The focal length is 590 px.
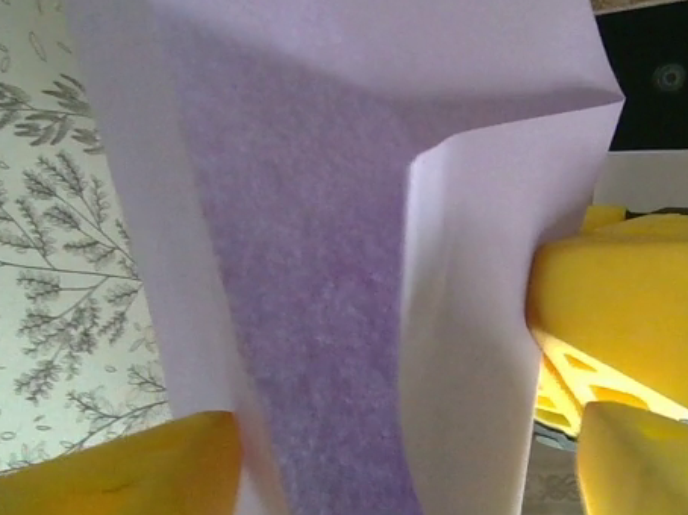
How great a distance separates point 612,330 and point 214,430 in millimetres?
67

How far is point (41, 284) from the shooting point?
25.6cm

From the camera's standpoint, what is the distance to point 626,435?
0.08 meters

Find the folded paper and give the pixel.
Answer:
(332, 159)

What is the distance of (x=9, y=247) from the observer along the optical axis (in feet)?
0.81

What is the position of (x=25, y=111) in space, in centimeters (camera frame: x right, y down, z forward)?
(-13.5, -6.2, 25.8)

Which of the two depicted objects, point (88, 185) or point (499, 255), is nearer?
point (499, 255)

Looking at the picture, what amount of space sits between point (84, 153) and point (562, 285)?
0.803 ft

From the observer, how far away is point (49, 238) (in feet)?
0.86

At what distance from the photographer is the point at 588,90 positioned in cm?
11.7

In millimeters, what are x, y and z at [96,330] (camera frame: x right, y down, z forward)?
(-110, 32, 276)

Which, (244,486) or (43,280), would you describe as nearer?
(244,486)

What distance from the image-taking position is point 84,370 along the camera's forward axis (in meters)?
0.27

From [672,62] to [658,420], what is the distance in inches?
4.67

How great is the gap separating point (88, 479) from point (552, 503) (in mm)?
726

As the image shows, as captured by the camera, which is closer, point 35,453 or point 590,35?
point 590,35

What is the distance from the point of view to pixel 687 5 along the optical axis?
0.15 metres

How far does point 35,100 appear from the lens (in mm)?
263
